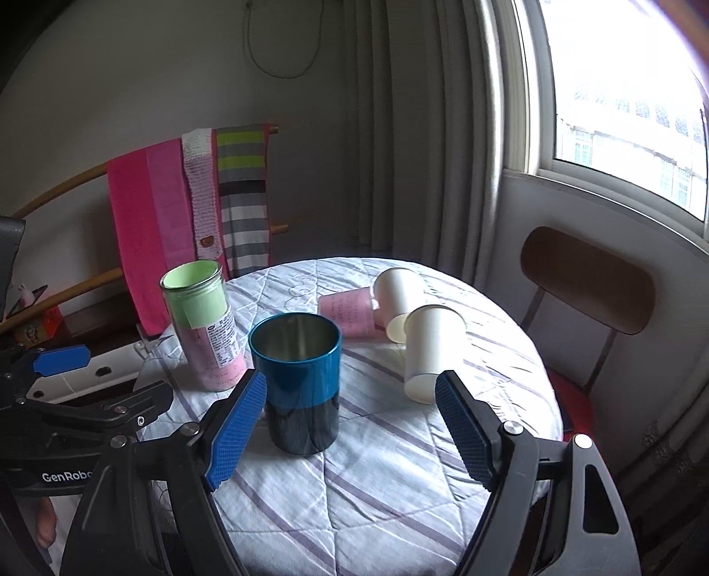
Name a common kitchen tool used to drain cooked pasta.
A colander
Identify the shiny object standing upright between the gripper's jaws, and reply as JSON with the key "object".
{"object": "cup"}
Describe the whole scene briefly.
A robotic gripper reaches toward a round table covered with a quilted white cloth, where several cups stand or lie. Behind it are a wooden rack hung with colourful fabrics and a grey curtain. A chair sits beneath a bright window on the right.
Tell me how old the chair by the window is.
I can't tell the chair's age from the photo.
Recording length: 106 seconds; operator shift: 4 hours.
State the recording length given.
106 seconds
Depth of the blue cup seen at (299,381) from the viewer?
The blue cup seen at (299,381) sits about 0.168 m away.
